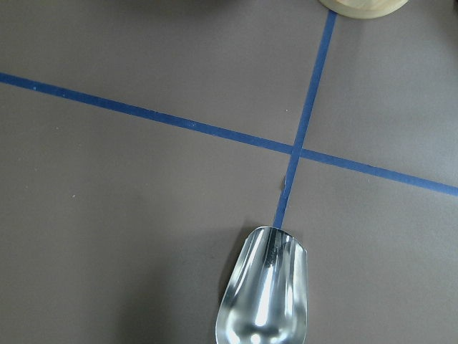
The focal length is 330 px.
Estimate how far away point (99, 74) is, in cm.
34.9
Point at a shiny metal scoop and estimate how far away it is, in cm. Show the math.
Pixel: (262, 308)
Endpoints: (227, 285), (306, 285)
Size in pixels = 306 − 227 = 79 px
Real size ≈ 8.8 cm
Depth = focal length × real size / size in pixels = 330 × 8.8 / 79 = 36.8 cm
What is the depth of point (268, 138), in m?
0.36
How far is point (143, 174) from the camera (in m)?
0.36
